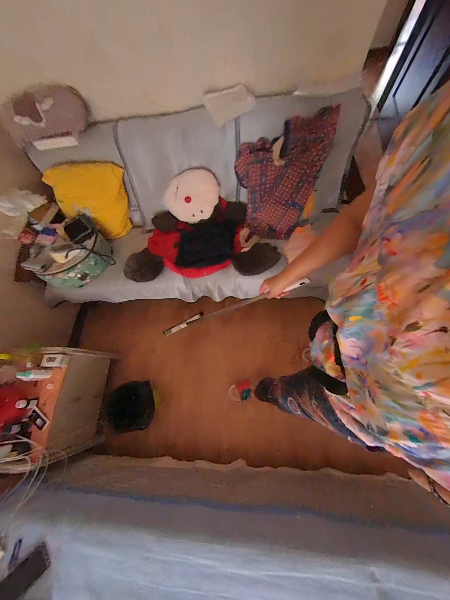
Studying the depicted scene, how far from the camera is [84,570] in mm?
630

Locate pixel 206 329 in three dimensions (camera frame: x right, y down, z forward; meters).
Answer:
(-0.146, 0.228, 1.462)

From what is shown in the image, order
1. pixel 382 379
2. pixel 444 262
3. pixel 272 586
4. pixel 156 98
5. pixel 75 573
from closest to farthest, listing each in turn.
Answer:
pixel 444 262, pixel 382 379, pixel 272 586, pixel 75 573, pixel 156 98

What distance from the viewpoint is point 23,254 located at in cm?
110.3

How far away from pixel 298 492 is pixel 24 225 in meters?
2.000

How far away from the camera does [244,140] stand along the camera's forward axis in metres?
1.035

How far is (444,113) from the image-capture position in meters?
0.172

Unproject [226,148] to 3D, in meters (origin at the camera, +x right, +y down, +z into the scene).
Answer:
(0.007, -0.878, 1.102)

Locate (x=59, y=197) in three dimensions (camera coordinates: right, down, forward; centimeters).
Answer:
(-98.9, -61.1, 112.9)

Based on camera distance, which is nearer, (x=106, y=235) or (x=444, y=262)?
(x=444, y=262)

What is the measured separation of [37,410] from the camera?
0.902 meters

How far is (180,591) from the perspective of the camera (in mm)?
595

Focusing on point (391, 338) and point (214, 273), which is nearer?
point (391, 338)

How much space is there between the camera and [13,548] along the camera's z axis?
24.75 inches

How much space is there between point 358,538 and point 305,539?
200 millimetres

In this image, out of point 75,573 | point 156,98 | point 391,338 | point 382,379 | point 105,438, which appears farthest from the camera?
point 156,98

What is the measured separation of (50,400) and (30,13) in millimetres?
1796

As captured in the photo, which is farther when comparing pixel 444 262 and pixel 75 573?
pixel 75 573

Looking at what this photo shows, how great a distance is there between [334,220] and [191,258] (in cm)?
87.1

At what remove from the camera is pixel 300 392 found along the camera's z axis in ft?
2.220

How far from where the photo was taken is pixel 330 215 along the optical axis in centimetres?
110.6

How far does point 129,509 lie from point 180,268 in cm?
104.5

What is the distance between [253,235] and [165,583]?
1394mm
